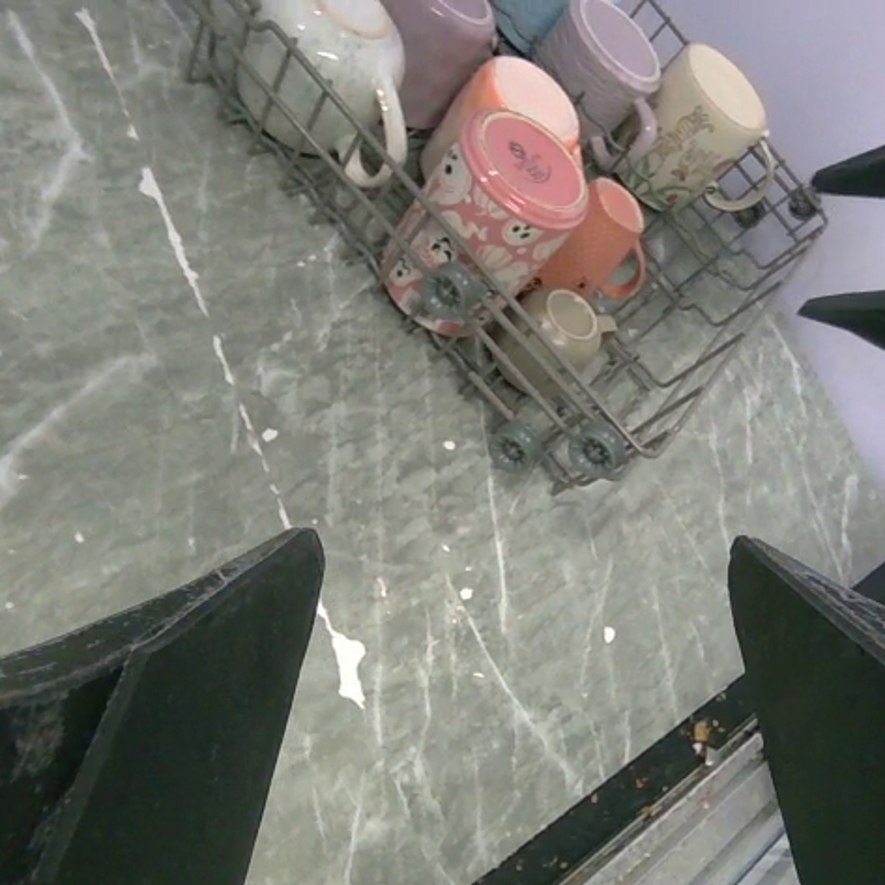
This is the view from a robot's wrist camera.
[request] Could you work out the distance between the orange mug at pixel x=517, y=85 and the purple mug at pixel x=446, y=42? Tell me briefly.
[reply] About 5.6 centimeters, straight-line.
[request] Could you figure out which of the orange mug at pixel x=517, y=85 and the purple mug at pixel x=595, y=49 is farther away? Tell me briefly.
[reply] It would be the purple mug.
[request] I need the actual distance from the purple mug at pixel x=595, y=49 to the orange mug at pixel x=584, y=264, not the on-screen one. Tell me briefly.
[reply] Looks like 20.9 centimeters.
